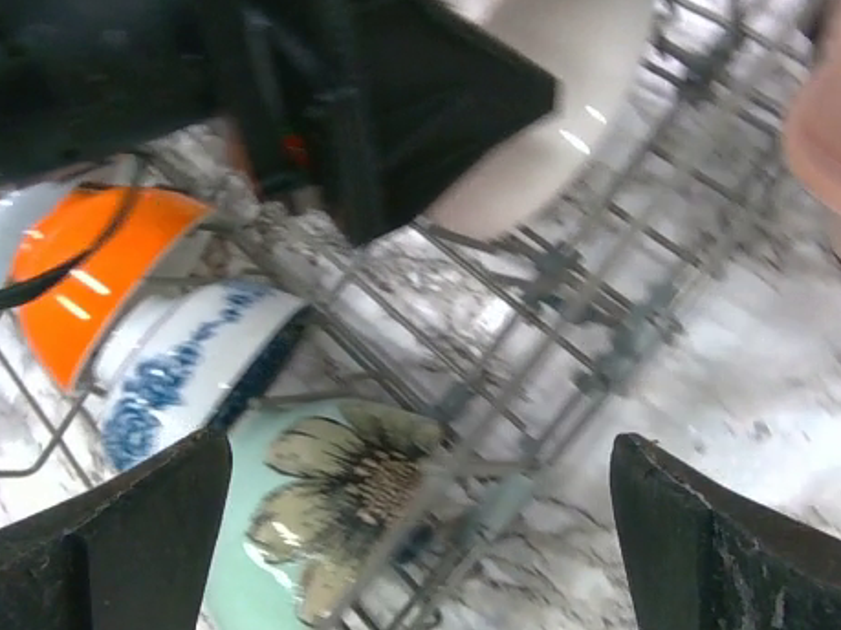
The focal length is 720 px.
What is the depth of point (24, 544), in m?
0.088
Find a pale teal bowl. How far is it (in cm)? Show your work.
Pixel: (325, 478)
Endpoints: (211, 616), (368, 401)
Size in pixels = √((368 - 211)² + (616 - 401)²) = 266 px
Actual size ≈ 9.3 cm
Distance = focal length × actual size / size in pixels = 720 × 9.3 / 266 = 25.2 cm
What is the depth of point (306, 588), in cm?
23.0
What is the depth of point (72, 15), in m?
0.152
